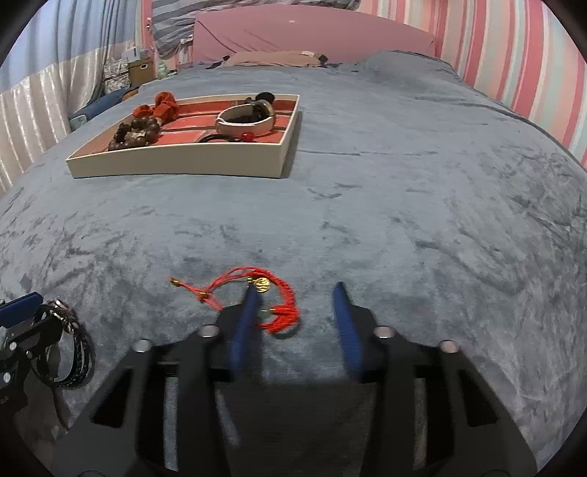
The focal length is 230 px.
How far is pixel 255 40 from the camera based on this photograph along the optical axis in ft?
4.11

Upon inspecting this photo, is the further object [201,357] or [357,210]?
[357,210]

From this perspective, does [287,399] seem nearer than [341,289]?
Yes

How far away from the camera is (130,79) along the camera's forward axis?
1.26 m

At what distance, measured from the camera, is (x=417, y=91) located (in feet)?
1.94

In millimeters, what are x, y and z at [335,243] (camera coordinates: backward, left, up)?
(-151, -29, -7)

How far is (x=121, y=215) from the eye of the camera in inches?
6.22

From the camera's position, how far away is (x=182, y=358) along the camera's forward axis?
6.0cm

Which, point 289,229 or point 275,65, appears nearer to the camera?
point 289,229

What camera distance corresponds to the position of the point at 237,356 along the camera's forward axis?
0.07m

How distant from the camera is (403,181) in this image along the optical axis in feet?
0.69

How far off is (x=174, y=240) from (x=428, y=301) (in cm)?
17.3

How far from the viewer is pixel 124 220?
6.02 inches

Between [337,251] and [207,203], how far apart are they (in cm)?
10.7

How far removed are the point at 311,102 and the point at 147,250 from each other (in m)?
0.44

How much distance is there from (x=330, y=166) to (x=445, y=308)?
0.559ft

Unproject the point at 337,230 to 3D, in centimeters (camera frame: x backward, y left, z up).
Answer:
(-16.0, -3.2, 0.2)
